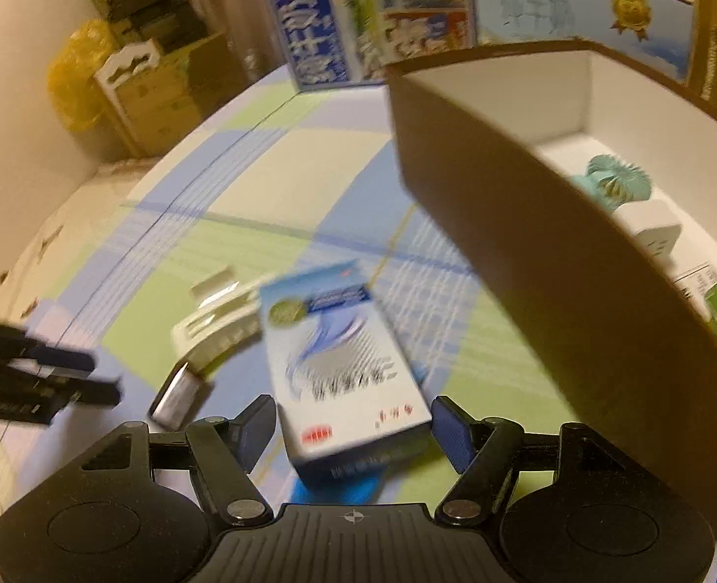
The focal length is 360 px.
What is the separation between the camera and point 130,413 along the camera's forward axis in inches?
9.02

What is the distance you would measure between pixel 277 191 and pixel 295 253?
9.8 centimetres

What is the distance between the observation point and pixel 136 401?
23.5 cm

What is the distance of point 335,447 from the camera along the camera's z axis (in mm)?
141

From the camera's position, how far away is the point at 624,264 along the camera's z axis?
0.346ft

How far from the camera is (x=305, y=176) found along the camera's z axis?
0.369 metres

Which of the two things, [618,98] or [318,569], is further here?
[618,98]

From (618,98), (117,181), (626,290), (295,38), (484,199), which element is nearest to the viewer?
(626,290)

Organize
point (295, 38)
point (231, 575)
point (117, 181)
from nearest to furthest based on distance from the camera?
point (231, 575)
point (295, 38)
point (117, 181)

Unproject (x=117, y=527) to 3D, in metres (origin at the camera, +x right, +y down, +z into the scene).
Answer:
(-0.040, 0.038, 0.042)

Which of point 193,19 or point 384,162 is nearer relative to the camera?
point 384,162

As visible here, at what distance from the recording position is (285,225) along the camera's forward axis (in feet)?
1.071

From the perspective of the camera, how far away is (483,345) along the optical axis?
21.9cm

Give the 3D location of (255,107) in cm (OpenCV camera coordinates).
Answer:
(-16.3, -29.9, 52.7)

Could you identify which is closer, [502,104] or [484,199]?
[484,199]

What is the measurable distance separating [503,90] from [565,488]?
327 mm

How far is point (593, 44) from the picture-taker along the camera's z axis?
0.840 feet

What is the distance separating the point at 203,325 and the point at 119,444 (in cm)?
17.3

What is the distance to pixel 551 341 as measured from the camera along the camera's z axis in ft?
0.586

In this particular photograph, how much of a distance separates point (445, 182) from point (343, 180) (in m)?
0.144

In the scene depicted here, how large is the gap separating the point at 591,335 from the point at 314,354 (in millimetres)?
128

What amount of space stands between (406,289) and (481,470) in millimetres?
195

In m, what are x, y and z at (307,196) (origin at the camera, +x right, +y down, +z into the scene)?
(-0.048, -0.091, 0.345)
